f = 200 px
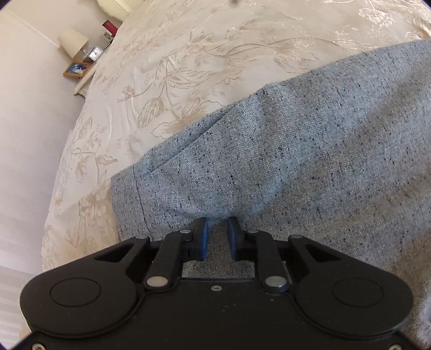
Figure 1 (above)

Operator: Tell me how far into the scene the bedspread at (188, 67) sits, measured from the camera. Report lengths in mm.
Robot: The bedspread at (188, 67) sits 224 millimeters from the camera.
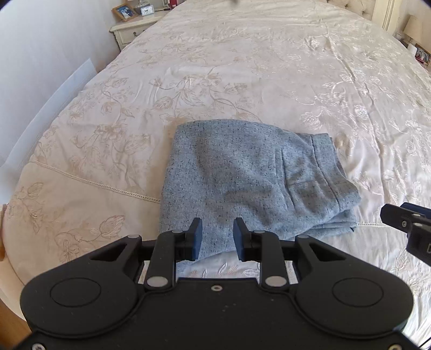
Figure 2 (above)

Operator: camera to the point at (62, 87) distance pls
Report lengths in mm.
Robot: From where the picture was taken, the point at (62, 87) is about 942 millimeters away.
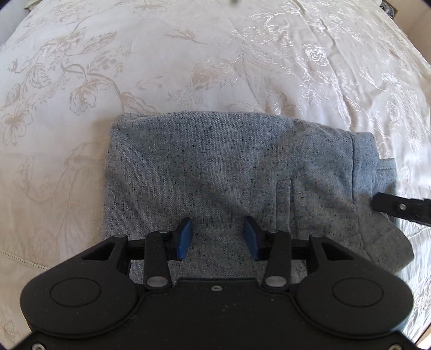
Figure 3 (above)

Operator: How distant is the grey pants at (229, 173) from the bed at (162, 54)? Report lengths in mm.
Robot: distance from the bed at (162, 54) to the grey pants at (229, 173) is roughly 183 millimeters
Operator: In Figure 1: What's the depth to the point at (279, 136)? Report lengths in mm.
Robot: Measured from the camera, the point at (279, 136) is 118 millimeters away.
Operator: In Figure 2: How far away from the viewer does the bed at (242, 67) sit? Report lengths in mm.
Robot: From where the picture was taken, the bed at (242, 67) is about 502 millimeters away.
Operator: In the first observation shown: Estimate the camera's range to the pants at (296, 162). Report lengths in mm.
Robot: The estimated depth of the pants at (296, 162) from the camera is 114 millimeters.
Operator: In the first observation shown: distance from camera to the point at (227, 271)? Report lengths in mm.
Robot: The distance between the camera and the point at (227, 271) comes out to 115 millimeters.
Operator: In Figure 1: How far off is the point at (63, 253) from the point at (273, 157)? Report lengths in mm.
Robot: The 3D distance between the point at (273, 157) and the point at (63, 253) comes to 327 millimeters.
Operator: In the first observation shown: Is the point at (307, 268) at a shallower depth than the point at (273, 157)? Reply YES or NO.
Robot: YES
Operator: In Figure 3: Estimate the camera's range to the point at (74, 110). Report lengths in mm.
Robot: The image puts the point at (74, 110) at a depth of 174 millimeters.
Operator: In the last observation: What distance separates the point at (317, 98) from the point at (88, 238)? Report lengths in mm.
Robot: A straight line from the point at (317, 98) to the point at (88, 238) would be 295 millimeters long.
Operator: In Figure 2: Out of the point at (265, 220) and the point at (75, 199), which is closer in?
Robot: Between the point at (265, 220) and the point at (75, 199), the one closer to the camera is the point at (265, 220).
